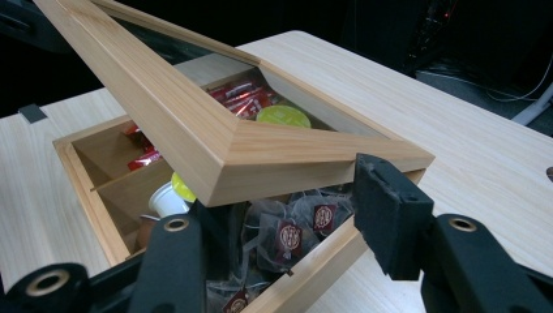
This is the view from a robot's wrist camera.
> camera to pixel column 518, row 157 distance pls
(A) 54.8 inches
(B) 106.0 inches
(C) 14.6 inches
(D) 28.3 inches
C
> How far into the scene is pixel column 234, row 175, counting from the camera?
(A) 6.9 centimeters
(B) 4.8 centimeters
A
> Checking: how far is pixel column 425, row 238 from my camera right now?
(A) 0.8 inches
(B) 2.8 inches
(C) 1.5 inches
B
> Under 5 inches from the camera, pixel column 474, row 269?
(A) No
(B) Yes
B
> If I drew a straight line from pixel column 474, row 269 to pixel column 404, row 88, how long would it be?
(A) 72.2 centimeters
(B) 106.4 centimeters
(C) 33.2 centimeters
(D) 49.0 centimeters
D
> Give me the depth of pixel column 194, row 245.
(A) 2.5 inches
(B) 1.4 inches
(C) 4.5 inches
A
